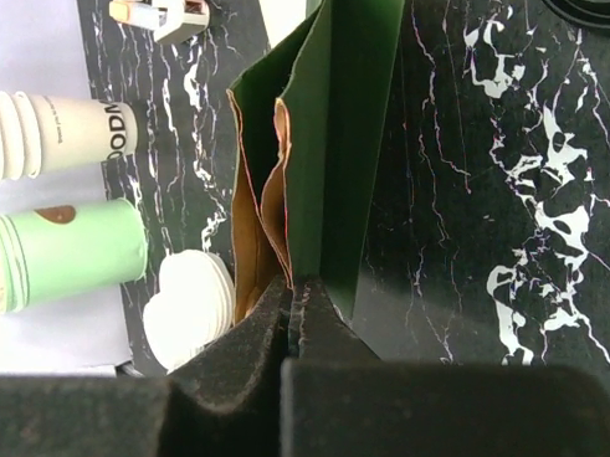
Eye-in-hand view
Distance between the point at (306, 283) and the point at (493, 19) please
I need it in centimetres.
21.0

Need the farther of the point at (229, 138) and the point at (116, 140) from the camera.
point at (116, 140)

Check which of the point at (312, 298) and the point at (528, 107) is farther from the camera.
point at (528, 107)

